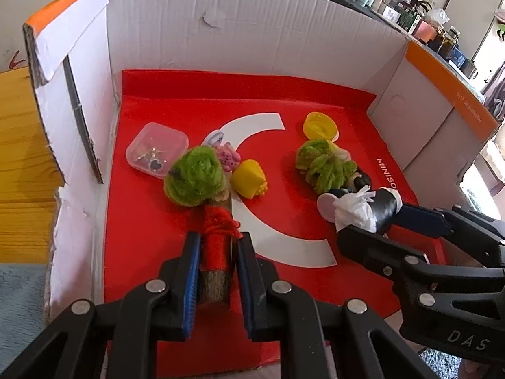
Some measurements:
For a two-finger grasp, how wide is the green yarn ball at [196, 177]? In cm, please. About 3.4 cm.
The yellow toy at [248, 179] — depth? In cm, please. About 14.7 cm.
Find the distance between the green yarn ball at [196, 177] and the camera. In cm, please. About 12.7 cm.
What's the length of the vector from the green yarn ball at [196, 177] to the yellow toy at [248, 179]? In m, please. About 0.036 m.
